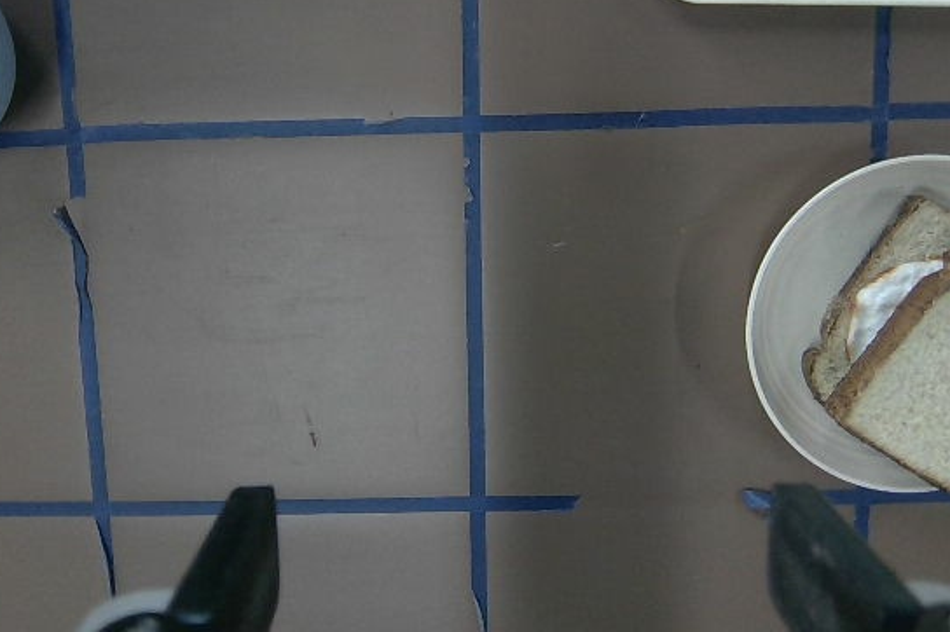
(1) How far apart sideways are the gripper tips and the plate at (826, 238), and in what direction?
Solution: For the fingers to line up with the plate at (826, 238), the hand should shift 0.207 m right.
(2) Up or down from the gripper's aim in the wrist cam: how far to the plate at (826, 238)?
Solution: Aligning the fingers with the plate at (826, 238), as seen in the wrist camera, takes a vertical move of 0.008 m up.
(3) how much further does the gripper need to advance to be level with the plate at (826, 238)
Solution: Along the tool axis, the plate at (826, 238) sits beyond the tool tip by 0.325 m.
